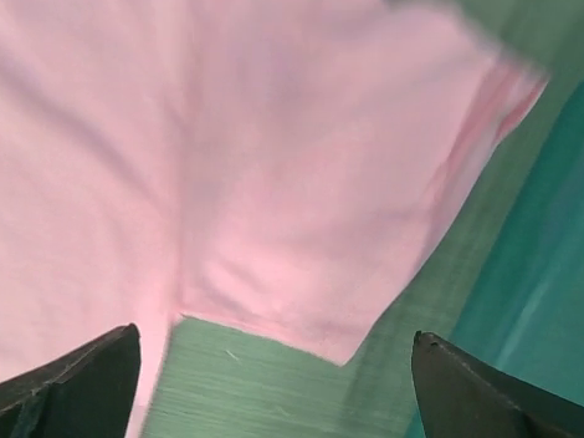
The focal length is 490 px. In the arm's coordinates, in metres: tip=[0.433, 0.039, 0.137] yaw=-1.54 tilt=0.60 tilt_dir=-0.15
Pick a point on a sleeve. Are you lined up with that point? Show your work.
Sleeve: at (352, 118)
Where the gripper would land, going straight down: (251, 251)
Gap right in the picture ≈ 0.051 m
Gap up in the picture ≈ 0.069 m
Picture right, in the arm's axes = (cos(yaw), sin(yaw)) = (cos(-1.54), sin(-1.54)) = (0.031, -1.000)
Picture up, in the arm's axes = (-sin(yaw), cos(yaw)) = (1.000, 0.031)
Move = gap right × picture right + gap up × picture up = 0.051 × (0.031, -1.000) + 0.069 × (1.000, 0.031) = (0.071, -0.049) m
New position = tip + move = (0.433, 0.039) + (0.071, -0.049) = (0.504, -0.010) m
Length of the move = √(0.071² + (-0.049)²) = 0.086 m
Lined up (within 0.02 m)? 0.086 ≥ 0.02, so no
